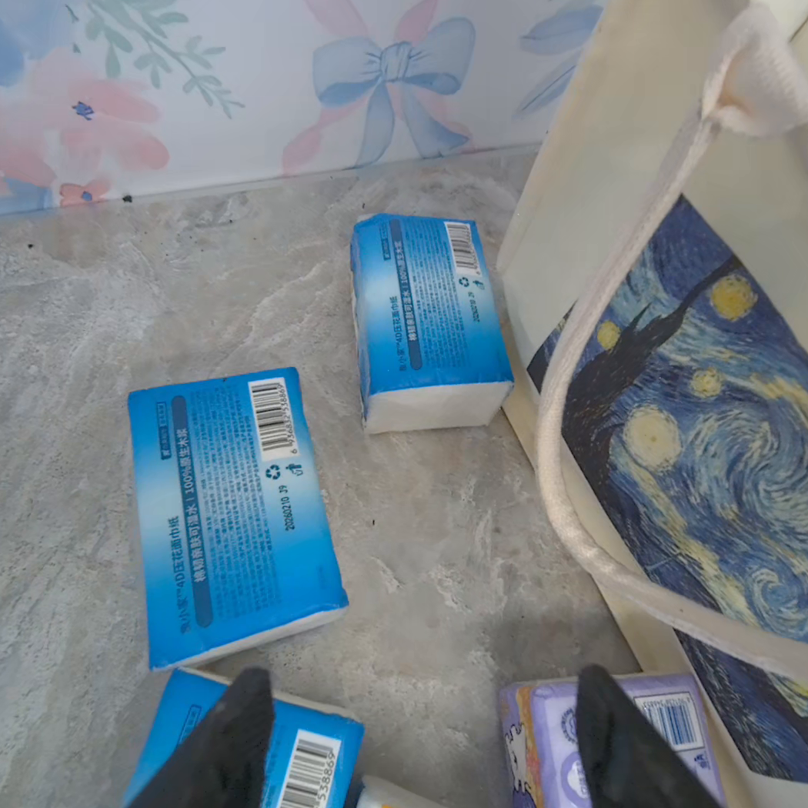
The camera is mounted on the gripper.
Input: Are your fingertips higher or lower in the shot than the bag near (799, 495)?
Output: Lower.
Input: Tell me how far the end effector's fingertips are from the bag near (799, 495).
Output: 19.1 centimeters.
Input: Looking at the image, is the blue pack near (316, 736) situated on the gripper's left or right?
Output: Left.
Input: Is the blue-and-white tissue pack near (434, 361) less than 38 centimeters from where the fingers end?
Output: Yes.
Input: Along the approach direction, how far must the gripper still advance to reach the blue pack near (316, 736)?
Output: 7.5 centimeters.
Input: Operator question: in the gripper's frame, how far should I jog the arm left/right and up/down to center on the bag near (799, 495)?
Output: Right by 15.2 centimeters, down by 4.2 centimeters.
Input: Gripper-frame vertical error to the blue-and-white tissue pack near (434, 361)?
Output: Down by 3.8 centimeters.
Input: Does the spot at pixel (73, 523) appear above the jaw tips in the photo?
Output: Yes.
